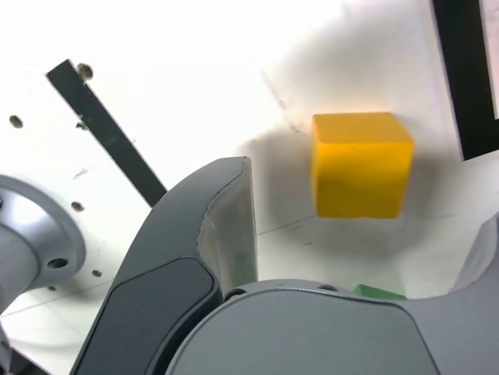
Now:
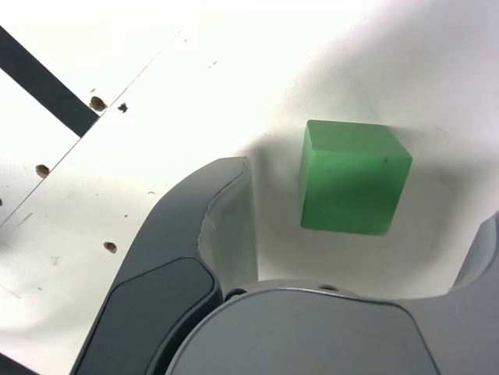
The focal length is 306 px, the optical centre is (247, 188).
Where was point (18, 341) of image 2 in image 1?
[58, 358]
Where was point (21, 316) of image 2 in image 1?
[71, 343]
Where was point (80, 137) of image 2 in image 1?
hidden
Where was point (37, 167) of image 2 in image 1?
hidden
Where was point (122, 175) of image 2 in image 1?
hidden
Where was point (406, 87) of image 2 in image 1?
[427, 283]
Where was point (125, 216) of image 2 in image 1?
hidden
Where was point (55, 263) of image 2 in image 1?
hidden
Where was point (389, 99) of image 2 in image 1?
[414, 286]
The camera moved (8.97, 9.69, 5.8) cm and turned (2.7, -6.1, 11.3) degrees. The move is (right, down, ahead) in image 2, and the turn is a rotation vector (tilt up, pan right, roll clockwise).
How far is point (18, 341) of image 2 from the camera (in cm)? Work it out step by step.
Match in image 1: (58, 358)
Lens distortion: small
Without the rotation = (58, 358) rotated by (-2.7, 6.1, -11.3) degrees = (132, 398)
Parallax in x = 132 - 18 = 114 px
Pixels from centre = 132 - 247 = -115 px
Depth = (focal length * move right - pixels from centre * move ahead) / parallax = (306 * 8.97 - (-115) * 5.8) / 114 = (2744.82 - (-667)) / 114 = 3411.82 / 114 = 29.9 cm
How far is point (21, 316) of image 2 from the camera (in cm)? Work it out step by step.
Match in image 1: (71, 343)
Lens distortion: small
Without the rotation = (71, 343) rotated by (-2.7, 6.1, -11.3) degrees = (141, 381)
Parallax in x = 141 - 21 = 120 px
Pixels from centre = 141 - 247 = -106 px
Depth = (focal length * move right - pixels from centre * move ahead) / parallax = (306 * 8.97 - (-106) * 5.8) / 120 = (2744.82 - (-614.8)) / 120 = 3359.62 / 120 = 28.0 cm
